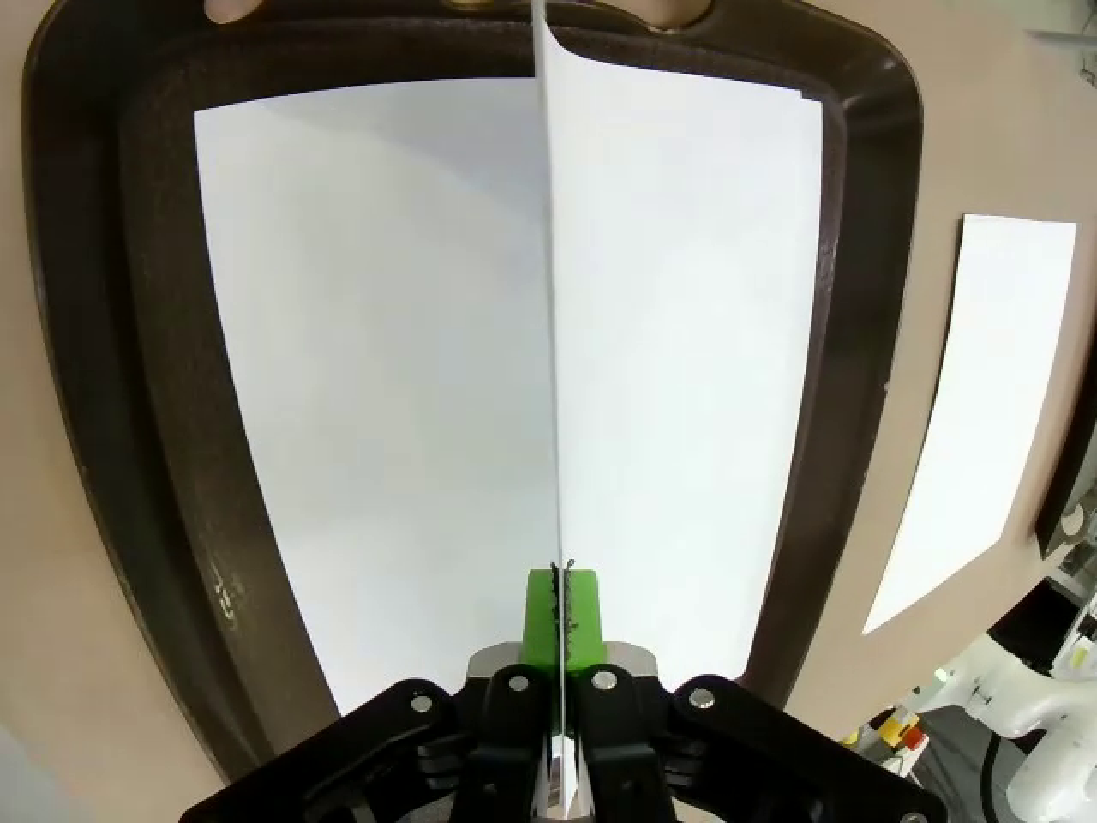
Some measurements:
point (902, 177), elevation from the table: 2.6 centimetres
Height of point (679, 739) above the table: 12.8 centimetres
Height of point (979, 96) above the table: 0.0 centimetres
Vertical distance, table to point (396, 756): 11.4 centimetres
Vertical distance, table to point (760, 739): 13.8 centimetres
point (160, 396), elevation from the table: 0.0 centimetres
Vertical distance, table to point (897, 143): 2.3 centimetres
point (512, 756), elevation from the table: 12.5 centimetres
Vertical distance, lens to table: 17.4 centimetres
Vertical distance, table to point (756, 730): 13.6 centimetres
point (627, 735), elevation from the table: 12.8 centimetres
